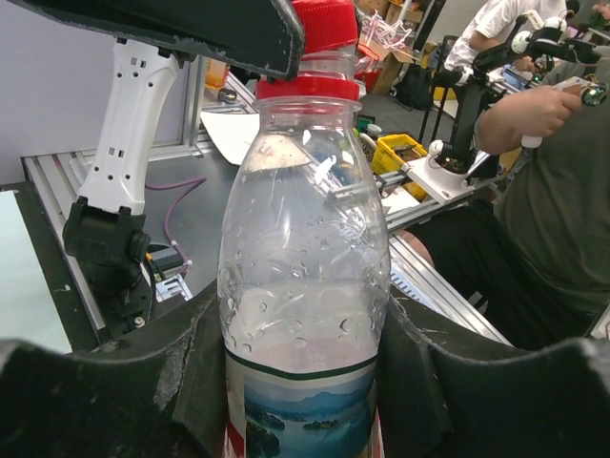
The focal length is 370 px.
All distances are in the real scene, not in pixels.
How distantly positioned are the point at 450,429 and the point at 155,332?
65 mm

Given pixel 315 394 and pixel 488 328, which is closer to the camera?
pixel 315 394

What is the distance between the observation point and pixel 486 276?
939 mm

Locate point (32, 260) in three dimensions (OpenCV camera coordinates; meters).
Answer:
(-0.394, 0.041, 0.527)

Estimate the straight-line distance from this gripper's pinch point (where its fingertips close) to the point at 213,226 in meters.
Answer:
0.552

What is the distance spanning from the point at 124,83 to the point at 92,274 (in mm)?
249

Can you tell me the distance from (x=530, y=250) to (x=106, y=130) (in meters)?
0.909

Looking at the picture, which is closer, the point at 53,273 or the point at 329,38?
the point at 329,38

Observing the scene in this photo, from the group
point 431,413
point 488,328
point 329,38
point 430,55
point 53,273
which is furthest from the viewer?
point 430,55

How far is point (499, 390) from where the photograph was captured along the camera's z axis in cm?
4.8

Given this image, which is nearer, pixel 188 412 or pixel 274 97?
pixel 188 412

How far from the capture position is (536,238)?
870 mm

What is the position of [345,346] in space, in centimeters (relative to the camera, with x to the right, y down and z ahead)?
(1.0, 3.1, 9.9)

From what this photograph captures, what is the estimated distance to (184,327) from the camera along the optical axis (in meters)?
0.088

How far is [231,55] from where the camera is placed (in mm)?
91

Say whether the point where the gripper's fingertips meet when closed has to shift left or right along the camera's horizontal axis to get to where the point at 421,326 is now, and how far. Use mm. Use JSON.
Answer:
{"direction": "right", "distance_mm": 29}

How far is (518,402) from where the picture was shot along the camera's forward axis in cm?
4.8

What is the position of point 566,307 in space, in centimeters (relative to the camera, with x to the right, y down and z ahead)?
(59.1, 17.3, 84.3)

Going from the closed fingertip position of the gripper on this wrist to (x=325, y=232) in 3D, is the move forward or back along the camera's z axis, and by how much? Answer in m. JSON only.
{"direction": "back", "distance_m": 0.051}

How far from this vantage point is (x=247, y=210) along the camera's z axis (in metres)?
0.103

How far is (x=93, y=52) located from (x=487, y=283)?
0.973 metres

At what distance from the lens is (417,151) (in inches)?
105.15

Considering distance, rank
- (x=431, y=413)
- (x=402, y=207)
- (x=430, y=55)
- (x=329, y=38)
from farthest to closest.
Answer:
(x=430, y=55)
(x=402, y=207)
(x=329, y=38)
(x=431, y=413)

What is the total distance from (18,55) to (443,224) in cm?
89.8

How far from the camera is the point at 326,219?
3.89 inches

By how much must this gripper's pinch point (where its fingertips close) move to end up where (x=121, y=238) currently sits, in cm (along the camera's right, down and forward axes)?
(-21.7, -1.0, 28.4)

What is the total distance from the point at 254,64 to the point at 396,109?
390.9 centimetres
